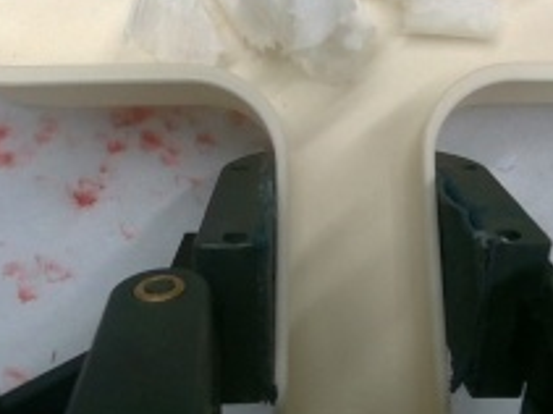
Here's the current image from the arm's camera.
how far is point (286, 6) from the cream dustpan located at (360, 357) in real life
=> About 6.2cm.
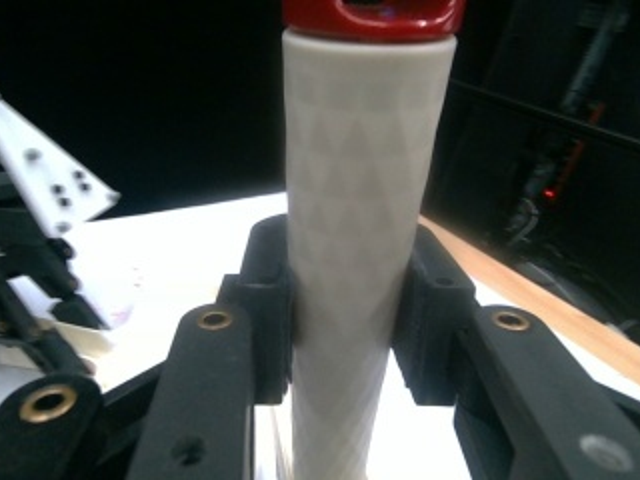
how far is point (367, 103) from point (315, 317) in real life
=> About 4.2cm.
